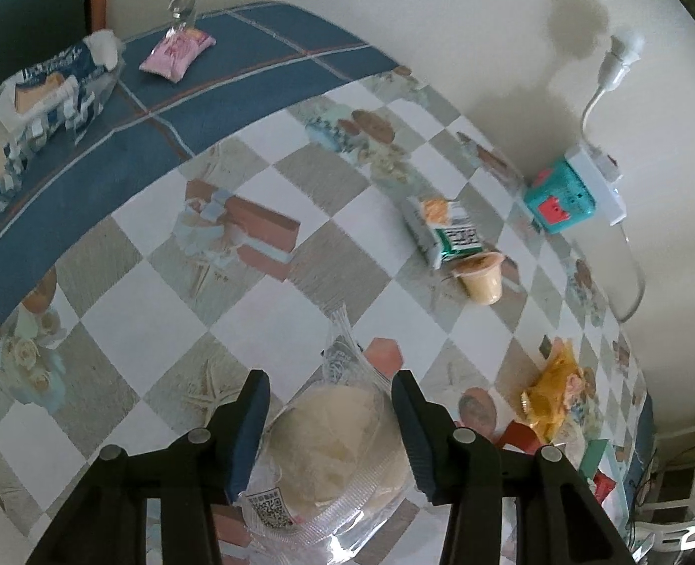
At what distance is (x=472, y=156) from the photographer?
35.7 centimetres

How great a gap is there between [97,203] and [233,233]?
0.368 ft

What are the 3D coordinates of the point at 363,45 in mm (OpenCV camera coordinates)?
(31, -375, 381)

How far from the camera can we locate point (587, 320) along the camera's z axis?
13.77 inches

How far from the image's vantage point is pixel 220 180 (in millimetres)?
210

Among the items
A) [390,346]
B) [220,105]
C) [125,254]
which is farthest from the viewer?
[220,105]

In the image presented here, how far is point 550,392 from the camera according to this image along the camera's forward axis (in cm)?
22.2

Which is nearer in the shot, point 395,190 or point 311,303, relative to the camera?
point 311,303

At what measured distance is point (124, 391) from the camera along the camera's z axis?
0.452 feet

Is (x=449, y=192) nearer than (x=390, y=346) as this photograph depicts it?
No

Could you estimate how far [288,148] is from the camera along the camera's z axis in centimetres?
24.4

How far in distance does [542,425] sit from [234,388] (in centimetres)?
27.3

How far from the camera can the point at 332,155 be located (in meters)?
0.260

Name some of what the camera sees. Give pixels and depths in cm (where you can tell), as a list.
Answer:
- checkered counter (239, 325): 18.0 cm
- clear-wrapped bun (329, 431)

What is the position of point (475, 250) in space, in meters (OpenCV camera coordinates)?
(0.111, -0.029, 0.250)

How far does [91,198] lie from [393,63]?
0.437 m

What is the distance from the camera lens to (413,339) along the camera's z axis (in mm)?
224

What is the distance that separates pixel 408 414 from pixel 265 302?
0.418 ft
